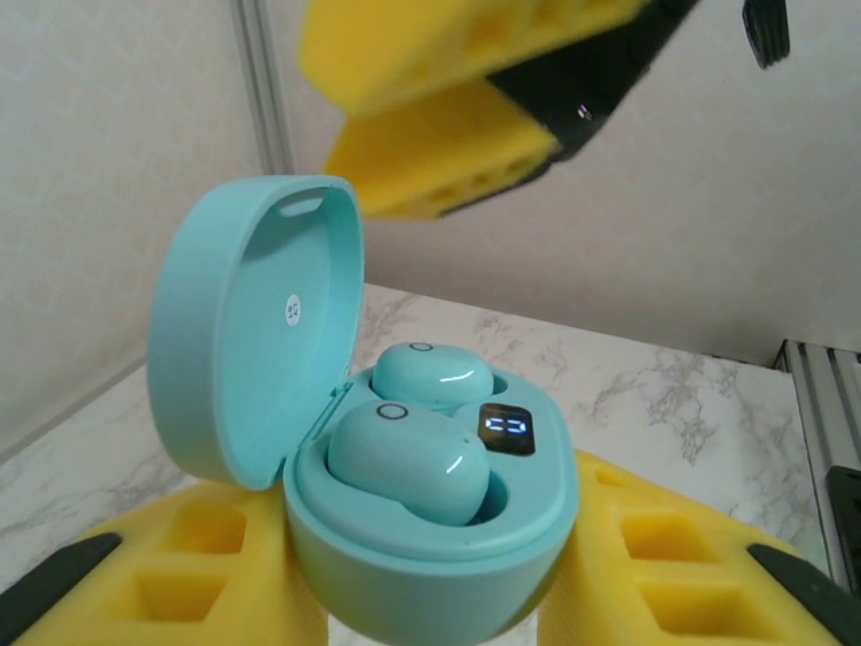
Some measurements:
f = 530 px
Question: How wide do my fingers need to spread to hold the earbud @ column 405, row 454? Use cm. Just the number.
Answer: 1.2

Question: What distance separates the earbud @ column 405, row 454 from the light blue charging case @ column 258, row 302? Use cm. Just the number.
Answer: 3.1

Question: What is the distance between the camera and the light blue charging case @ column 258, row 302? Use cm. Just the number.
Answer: 7.5

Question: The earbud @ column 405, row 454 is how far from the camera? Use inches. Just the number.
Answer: 2.4

